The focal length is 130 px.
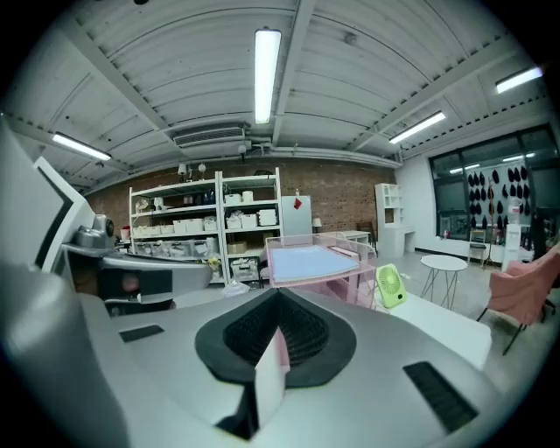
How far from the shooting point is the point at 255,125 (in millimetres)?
2111

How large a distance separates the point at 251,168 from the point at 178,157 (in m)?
1.794

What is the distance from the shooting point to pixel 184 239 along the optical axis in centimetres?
203.3

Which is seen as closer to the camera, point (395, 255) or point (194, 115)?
point (194, 115)

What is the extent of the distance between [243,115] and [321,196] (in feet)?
7.478

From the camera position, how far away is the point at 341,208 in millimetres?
3030

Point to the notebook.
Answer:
(309, 260)

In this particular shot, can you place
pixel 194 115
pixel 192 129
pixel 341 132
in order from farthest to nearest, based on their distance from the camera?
pixel 341 132, pixel 192 129, pixel 194 115

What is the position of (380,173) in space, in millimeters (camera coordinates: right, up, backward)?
(3005, 1456, -3184)

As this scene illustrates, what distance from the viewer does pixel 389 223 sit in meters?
3.006

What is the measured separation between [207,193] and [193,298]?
5.797 ft

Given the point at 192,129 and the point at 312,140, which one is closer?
the point at 192,129

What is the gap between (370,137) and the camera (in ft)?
7.052

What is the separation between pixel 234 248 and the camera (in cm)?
211.4

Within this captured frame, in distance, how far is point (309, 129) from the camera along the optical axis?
232.3 cm

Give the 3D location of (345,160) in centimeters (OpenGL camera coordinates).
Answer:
(167.9, 157.0, -292.0)

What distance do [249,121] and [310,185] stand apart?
183.8cm

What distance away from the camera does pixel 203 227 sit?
2.165m
